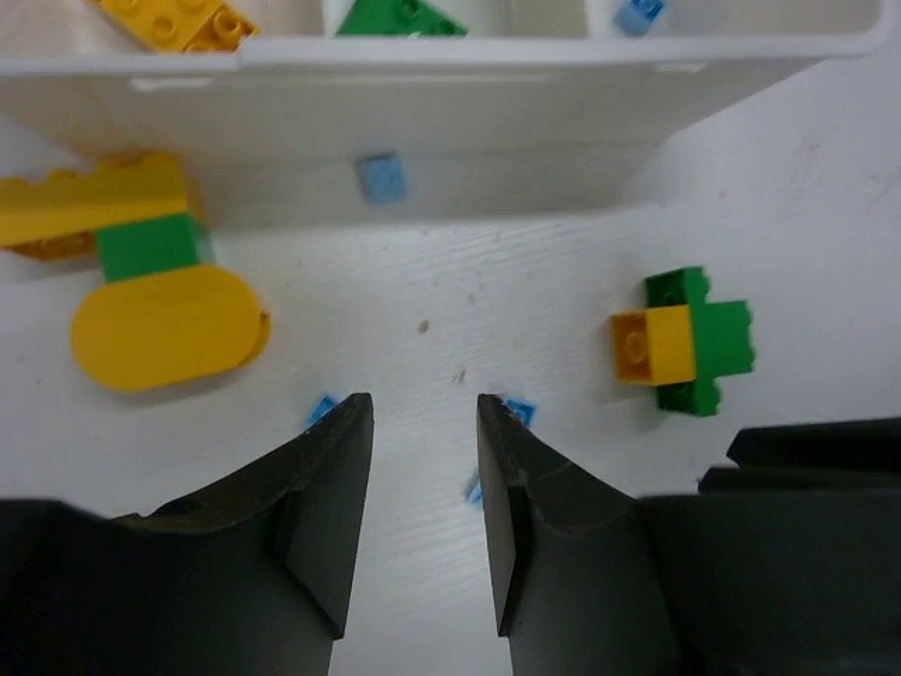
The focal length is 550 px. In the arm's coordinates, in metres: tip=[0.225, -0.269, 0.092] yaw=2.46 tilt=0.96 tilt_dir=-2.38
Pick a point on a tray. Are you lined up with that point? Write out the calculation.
Tray: pixel (424, 127)
Going straight down, the gripper lands at: (401, 395)
Gap right in the picture ≈ 0.005 m
Gap up in the picture ≈ 0.099 m
Picture right, in the arm's axes = (cos(yaw), sin(yaw)) = (cos(2.46), sin(2.46)) = (-0.777, 0.630)
Picture up, in the arm's axes = (-sin(yaw), cos(yaw)) = (-0.630, -0.777)
Move = gap right × picture right + gap up × picture up = 0.005 × (-0.777, 0.630) + 0.099 × (-0.630, -0.777) = (-0.066, -0.074) m
New position = tip + move = (0.225, -0.269) + (-0.066, -0.074) = (0.159, -0.343) m
Distance to move = √((-0.066)² + (-0.074)²) = 0.099 m
Lined up (within 0.02 m)? 0.099 ≥ 0.02, so no
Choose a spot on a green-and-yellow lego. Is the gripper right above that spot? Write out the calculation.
Green-and-yellow lego: pixel (686, 342)
Going straight down, the gripper lands at: (401, 395)
Gap right in the picture ≈ 0.115 m
Gap up in the picture ≈ 0.021 m
Picture right, in the arm's axes = (cos(yaw), sin(yaw)) = (cos(2.46), sin(2.46)) = (-0.777, 0.630)
Picture up, in the arm's axes = (-sin(yaw), cos(yaw)) = (-0.630, -0.777)
Move = gap right × picture right + gap up × picture up = 0.115 × (-0.777, 0.630) + 0.021 × (-0.630, -0.777) = (-0.103, 0.056) m
New position = tip + move = (0.225, -0.269) + (-0.103, 0.056) = (0.122, -0.213) m
Distance to move = √((-0.103)² + 0.056²) = 0.117 m
Lined up (within 0.02 m)? 0.117 ≥ 0.02, so no
